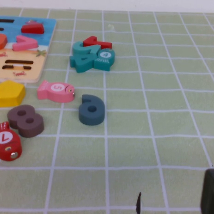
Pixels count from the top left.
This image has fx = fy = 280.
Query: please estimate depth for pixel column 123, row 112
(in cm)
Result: Around 38.3 cm.
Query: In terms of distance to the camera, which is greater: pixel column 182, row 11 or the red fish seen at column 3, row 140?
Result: My answer is pixel column 182, row 11.
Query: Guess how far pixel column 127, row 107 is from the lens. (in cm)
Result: It's about 39.2 cm away.
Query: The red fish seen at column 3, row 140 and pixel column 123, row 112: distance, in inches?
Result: About 6.2 in.
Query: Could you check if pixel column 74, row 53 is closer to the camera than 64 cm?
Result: Yes
